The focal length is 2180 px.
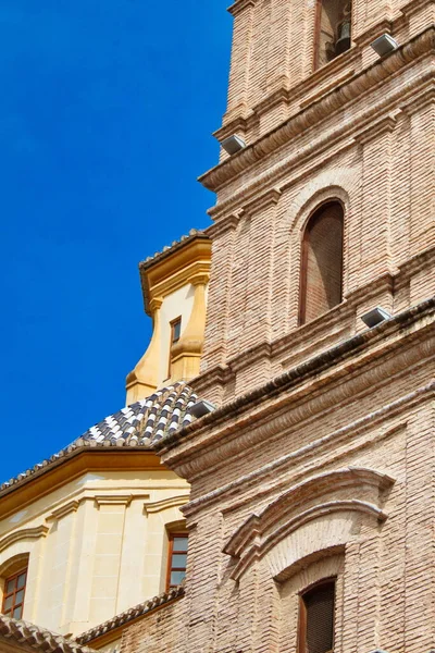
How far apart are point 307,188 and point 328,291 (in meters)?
1.42

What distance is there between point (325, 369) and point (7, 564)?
382 inches

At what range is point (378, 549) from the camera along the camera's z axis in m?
22.1

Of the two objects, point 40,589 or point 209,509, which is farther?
point 40,589

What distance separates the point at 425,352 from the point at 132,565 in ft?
29.5

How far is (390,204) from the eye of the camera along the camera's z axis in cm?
2495

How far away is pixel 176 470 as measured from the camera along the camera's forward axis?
83.3 ft

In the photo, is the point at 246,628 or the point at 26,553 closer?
the point at 246,628

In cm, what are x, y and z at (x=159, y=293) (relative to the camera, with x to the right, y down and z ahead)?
(-98, -56, 3662)

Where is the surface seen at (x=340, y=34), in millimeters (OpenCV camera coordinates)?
(1610, -3809, 28484)

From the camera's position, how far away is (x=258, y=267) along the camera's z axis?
1046 inches

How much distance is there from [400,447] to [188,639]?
3.42 m

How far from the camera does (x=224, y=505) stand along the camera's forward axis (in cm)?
2453

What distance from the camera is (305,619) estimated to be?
22.9 metres

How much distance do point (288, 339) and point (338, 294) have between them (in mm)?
879

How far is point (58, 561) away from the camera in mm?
31031

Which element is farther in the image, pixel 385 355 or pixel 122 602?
pixel 122 602

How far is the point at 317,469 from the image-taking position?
23422 millimetres

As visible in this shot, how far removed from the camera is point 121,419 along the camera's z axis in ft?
108

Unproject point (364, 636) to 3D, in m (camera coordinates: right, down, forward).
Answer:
(1.46, 3.06, 21.58)

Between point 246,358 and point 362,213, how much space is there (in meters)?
2.18
